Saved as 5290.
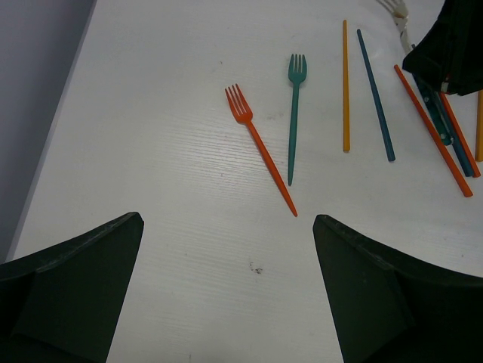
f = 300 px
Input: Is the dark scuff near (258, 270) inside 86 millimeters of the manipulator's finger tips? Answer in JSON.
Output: {"answer": false}
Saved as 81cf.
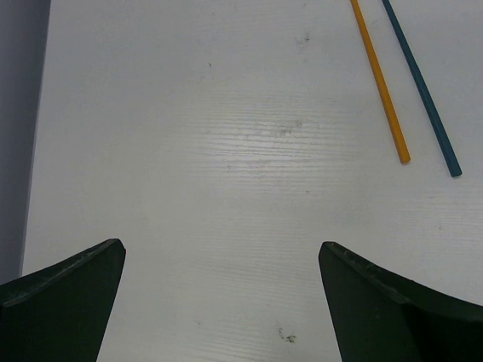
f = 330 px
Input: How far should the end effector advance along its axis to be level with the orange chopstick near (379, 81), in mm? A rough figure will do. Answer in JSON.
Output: {"answer_mm": 190}
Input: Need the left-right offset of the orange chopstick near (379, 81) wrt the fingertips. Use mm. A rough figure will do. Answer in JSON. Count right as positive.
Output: {"right_mm": 133}
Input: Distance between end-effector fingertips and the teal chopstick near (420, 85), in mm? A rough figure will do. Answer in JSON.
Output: {"answer_mm": 247}
